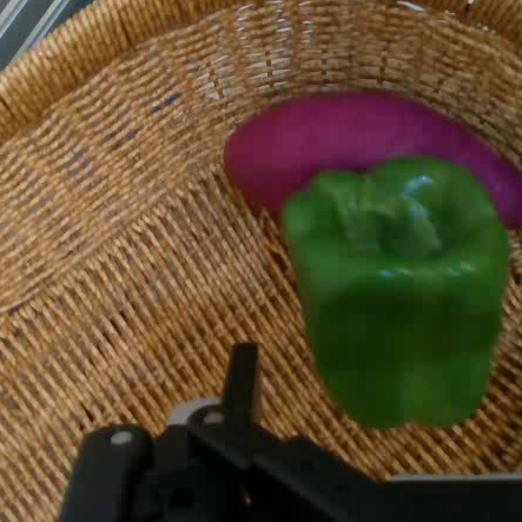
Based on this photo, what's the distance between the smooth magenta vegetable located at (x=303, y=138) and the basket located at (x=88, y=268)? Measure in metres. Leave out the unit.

0.114

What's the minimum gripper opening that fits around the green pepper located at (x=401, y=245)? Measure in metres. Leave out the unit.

0.060

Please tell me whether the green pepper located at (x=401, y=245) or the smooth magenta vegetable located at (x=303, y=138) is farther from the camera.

smooth magenta vegetable

